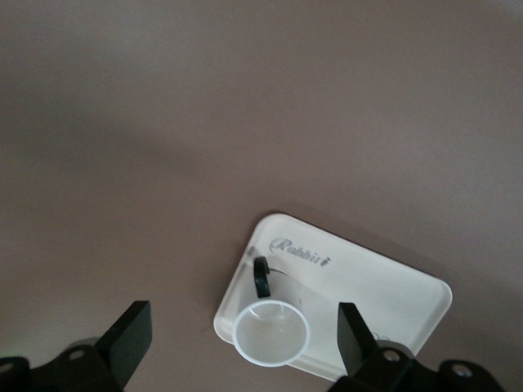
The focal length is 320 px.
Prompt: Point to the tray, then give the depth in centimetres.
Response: <385, 286>, 46.1 cm

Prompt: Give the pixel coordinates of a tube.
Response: Can't see any tube

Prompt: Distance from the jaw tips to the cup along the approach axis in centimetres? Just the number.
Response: 29.1

